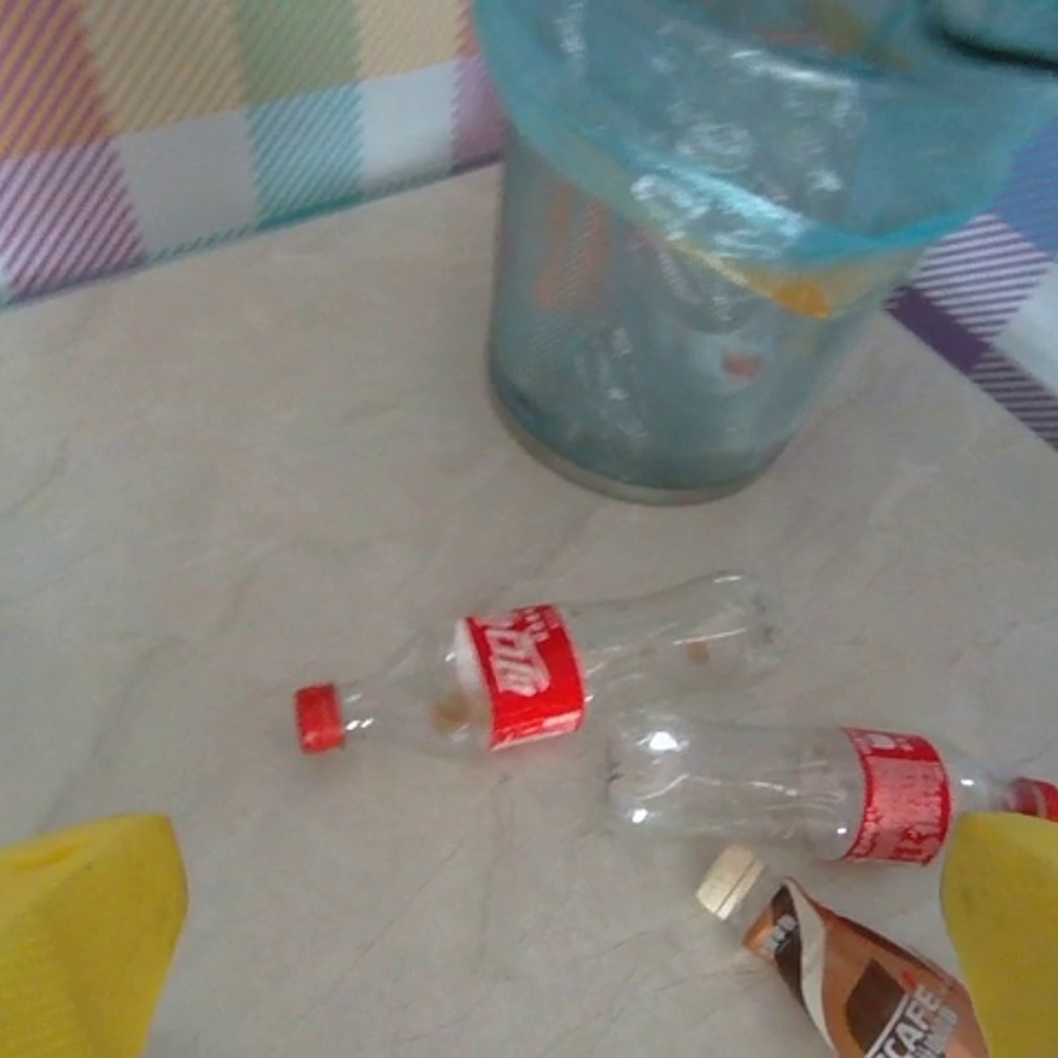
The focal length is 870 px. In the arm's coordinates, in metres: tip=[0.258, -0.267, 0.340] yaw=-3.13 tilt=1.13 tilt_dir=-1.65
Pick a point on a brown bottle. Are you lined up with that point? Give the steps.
Brown bottle: pixel (845, 988)
Spot straight below the gripper: below the picture
Offset right in the picture: about 0.169 m
Offset up in the picture: about 0.039 m
Picture right, in the arm's axes = (cos(yaw), sin(yaw)) = (cos(-3.13), sin(-3.13)) = (-1.000, -0.012)
Picture up, in the arm's axes = (-sin(yaw), cos(yaw)) = (0.012, -1.000)
Move = offset right * picture right + offset up * picture up = 0.169 * (-1.000, -0.012) + 0.039 * (0.012, -1.000) = (-0.169, -0.041) m
New position = tip + move = (0.258, -0.267) + (-0.169, -0.041) = (0.089, -0.308) m
Distance to move = sqrt((-0.169)^2 + (-0.041)^2) = 0.174 m
Lined up (within 0.02 m)? 0.174 >= 0.02, so no
